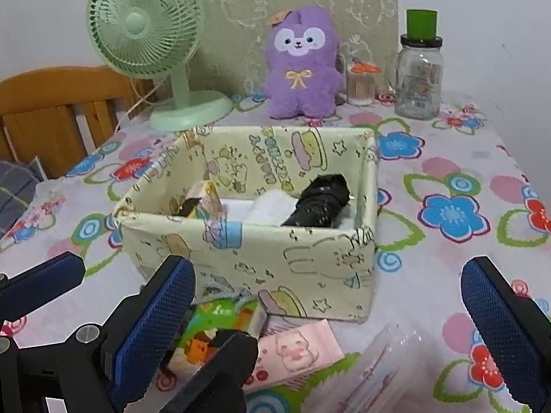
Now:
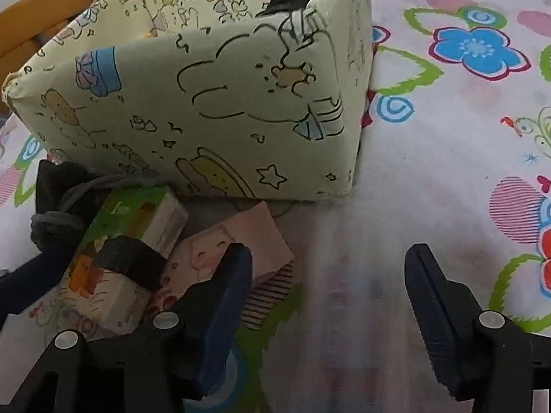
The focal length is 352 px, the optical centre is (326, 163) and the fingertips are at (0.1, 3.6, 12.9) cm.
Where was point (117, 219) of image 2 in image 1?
[221, 318]
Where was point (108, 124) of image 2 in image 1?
[215, 263]
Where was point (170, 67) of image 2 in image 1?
[282, 246]
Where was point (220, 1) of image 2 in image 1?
[267, 164]
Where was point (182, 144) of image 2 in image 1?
[269, 283]
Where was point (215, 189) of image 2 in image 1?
[279, 309]
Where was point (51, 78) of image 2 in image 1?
[178, 227]
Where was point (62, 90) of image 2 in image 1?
[186, 237]
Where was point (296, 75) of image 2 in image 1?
[354, 259]
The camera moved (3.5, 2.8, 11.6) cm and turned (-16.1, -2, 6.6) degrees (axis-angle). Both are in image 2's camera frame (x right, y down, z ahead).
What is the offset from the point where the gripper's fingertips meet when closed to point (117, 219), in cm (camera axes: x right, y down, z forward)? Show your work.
Match in image 1: (221, 318)
Lens distortion: too large to triangulate
Depth by eye ~ 14.7 cm
Right of the camera ~ -10.2 cm
Down from the camera ~ 2.7 cm
From the fingertips = (right, down, depth) - fingertips = (-10.2, 2.7, 14.7) - (0.1, 3.6, 12.9) = (-10.3, -0.9, 1.8) cm
Between the fingers? no
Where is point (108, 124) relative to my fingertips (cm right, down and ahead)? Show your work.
Match in image 1: (215, 263)
Lens distortion: too large to triangulate
Depth by eye ~ 14.4 cm
Right of the camera ~ -10.4 cm
Down from the camera ~ -1.8 cm
From the fingertips = (right, down, depth) - fingertips = (-10.4, -1.8, 14.4) - (0.1, 3.6, 12.9) = (-10.5, -5.4, 1.5) cm
Between the fingers? no
